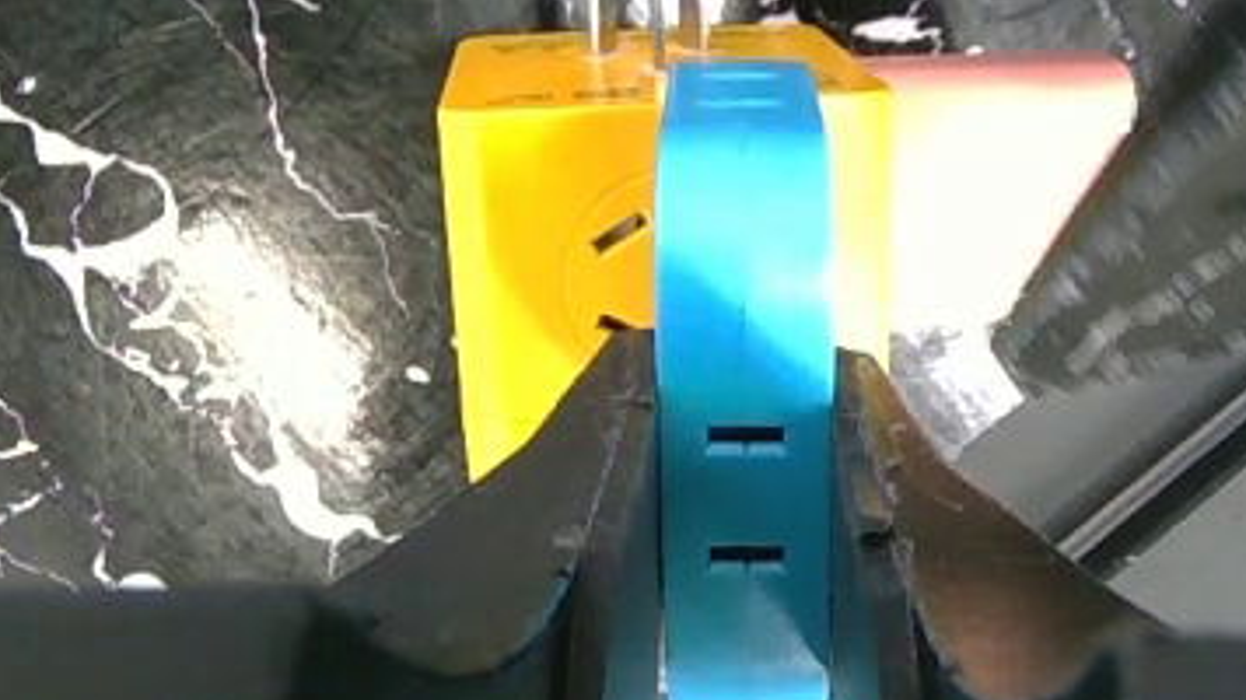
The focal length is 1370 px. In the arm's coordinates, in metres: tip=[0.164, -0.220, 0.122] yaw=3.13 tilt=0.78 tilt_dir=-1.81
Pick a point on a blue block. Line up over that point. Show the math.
Blue block: pixel (747, 215)
Spot straight below the gripper: (754, 378)
Error right in the picture ~ -0.006 m
Error up in the picture ~ 0.021 m
Picture right, in the arm's axes = (cos(yaw), sin(yaw)) = (cos(3.13), sin(3.13)) = (-1.000, 0.012)
Picture up, in the arm's axes = (-sin(yaw), cos(yaw)) = (-0.012, -1.000)
Move = error right * picture right + error up * picture up = -0.006 * (-1.000, 0.012) + 0.021 * (-0.012, -1.000) = (0.006, -0.021) m
New position = tip + move = (0.164, -0.220) + (0.006, -0.021) = (0.170, -0.241) m
Distance to move = sqrt(0.006**2 + (-0.021)**2) = 0.022 m
Lined up to begin with (within 0.02 m)? 0.022 >= 0.02, so no
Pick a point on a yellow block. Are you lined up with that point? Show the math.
Yellow block: pixel (544, 120)
Spot straight below the gripper: (754, 378)
Error right in the picture ~ -0.020 m
Error up in the picture ~ 0.027 m
Picture right, in the arm's axes = (cos(yaw), sin(yaw)) = (cos(3.13), sin(3.13)) = (-1.000, 0.012)
Picture up, in the arm's axes = (-sin(yaw), cos(yaw)) = (-0.012, -1.000)
Move = error right * picture right + error up * picture up = -0.020 * (-1.000, 0.012) + 0.027 * (-0.012, -1.000) = (0.020, -0.027) m
New position = tip + move = (0.164, -0.220) + (0.020, -0.027) = (0.184, -0.247) m
Distance to move = sqrt(0.020**2 + (-0.027)**2) = 0.034 m
Lined up (within 0.02 m)? 0.034 >= 0.02, so no
